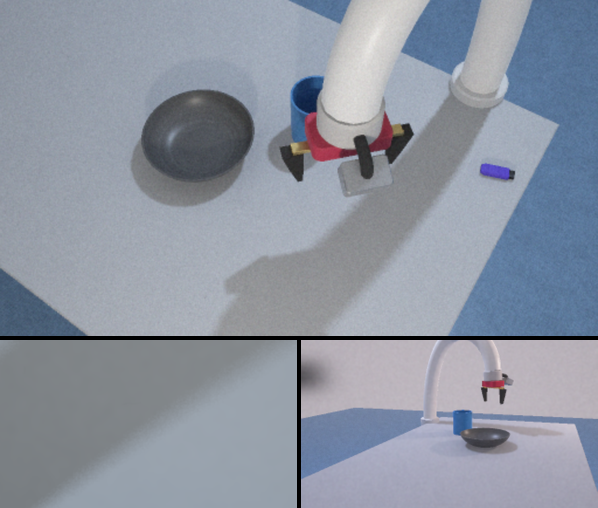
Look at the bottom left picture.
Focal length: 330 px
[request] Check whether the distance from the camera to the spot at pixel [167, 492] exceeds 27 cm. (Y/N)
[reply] N
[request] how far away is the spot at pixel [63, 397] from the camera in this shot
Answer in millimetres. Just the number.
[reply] 197
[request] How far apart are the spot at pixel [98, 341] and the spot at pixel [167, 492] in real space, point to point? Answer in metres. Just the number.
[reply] 0.099
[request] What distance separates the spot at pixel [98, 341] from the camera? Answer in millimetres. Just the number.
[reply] 185
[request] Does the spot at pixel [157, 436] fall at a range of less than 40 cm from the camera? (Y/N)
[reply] Y
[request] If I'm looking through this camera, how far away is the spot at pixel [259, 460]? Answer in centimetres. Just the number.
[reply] 19.3
